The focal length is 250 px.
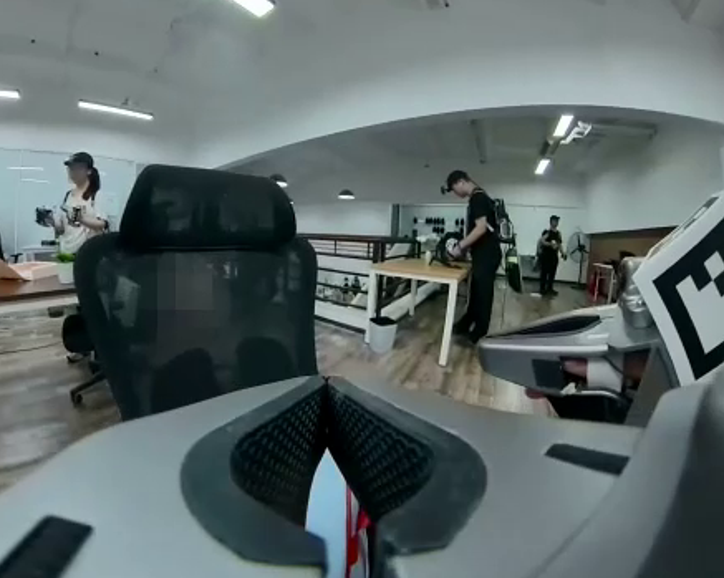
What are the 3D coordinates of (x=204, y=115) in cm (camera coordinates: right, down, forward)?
(-305.7, -338.1, 359.7)

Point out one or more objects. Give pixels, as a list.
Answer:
- bag (332, 534)

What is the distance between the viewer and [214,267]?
456 millimetres

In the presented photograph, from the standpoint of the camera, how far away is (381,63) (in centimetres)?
199.9

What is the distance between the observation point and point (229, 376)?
1.524 feet

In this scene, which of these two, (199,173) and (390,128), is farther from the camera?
(390,128)

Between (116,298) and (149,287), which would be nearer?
(116,298)

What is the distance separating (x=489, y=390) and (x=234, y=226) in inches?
75.43

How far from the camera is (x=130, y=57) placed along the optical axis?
1.762 meters

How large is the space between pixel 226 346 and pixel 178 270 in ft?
0.593

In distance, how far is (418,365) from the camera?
2.041m

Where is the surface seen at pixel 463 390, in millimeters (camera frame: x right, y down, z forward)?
(714, 719, 1704)

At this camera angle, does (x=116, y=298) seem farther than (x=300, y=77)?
No

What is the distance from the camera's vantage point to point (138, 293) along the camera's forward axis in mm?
344

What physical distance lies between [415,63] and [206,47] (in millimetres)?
2926

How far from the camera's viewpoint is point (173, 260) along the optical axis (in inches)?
15.50

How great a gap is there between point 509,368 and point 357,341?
226.4 cm

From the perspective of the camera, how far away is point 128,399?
311mm
